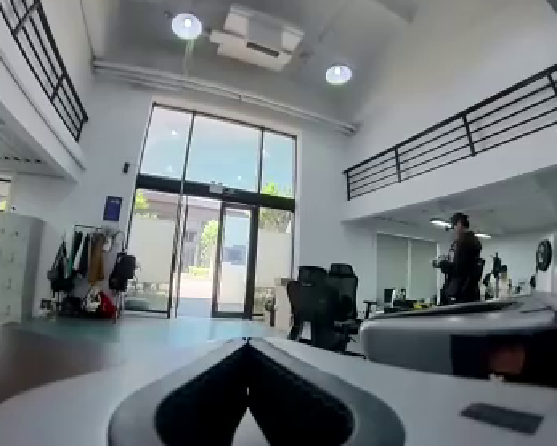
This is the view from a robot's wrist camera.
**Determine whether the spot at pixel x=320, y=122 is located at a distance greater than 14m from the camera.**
No

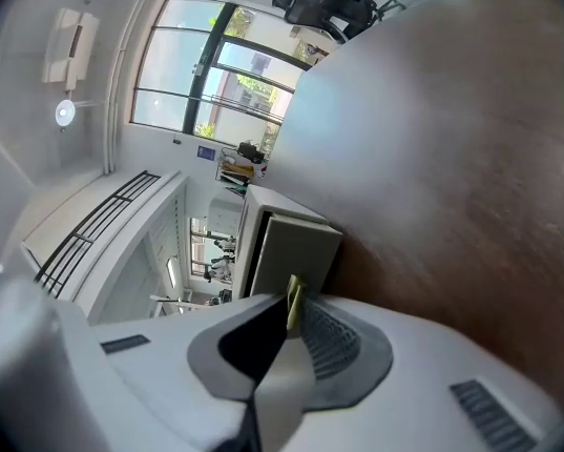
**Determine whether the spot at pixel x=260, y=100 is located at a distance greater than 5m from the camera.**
No

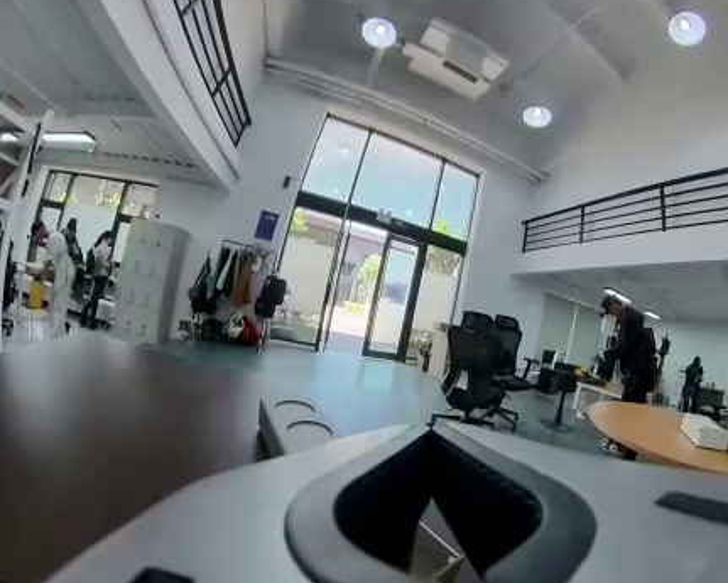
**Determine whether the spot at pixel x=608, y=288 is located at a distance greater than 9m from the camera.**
No

